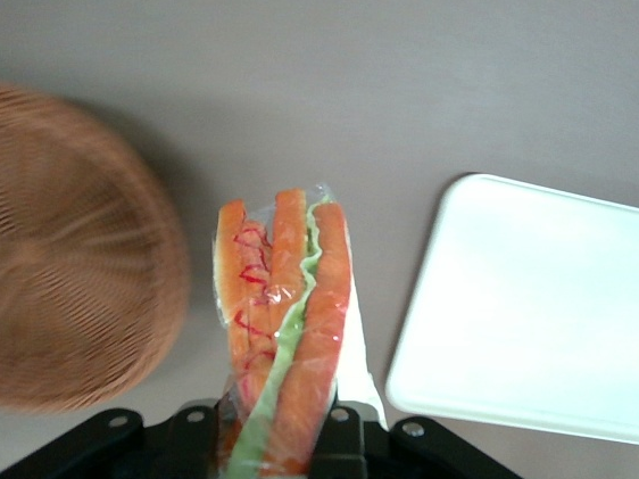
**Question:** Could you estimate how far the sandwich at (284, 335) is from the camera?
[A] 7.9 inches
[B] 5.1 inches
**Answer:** B

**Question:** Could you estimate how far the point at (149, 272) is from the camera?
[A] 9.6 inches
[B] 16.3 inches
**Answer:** B

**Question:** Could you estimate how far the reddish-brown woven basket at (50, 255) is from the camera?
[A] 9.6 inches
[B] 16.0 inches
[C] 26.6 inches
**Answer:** B

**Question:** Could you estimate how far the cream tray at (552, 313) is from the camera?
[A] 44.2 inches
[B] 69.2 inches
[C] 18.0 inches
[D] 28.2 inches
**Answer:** C

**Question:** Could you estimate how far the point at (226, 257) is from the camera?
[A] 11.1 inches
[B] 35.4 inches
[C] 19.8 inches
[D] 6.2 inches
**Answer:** D

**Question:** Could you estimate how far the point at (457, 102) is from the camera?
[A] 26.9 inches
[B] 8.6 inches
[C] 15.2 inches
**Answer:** C

